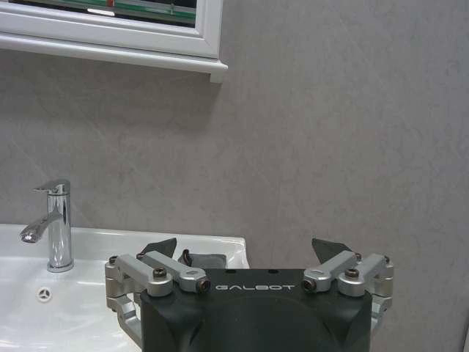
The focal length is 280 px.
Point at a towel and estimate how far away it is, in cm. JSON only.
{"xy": [206, 260], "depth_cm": 60.1}
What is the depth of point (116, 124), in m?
0.634
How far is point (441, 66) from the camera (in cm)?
69.6
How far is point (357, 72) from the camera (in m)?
0.677
